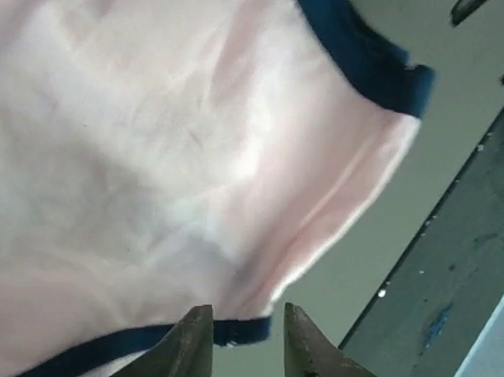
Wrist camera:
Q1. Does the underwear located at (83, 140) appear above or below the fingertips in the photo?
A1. above

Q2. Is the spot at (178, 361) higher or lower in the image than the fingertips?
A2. lower

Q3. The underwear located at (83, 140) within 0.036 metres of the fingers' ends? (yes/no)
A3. no

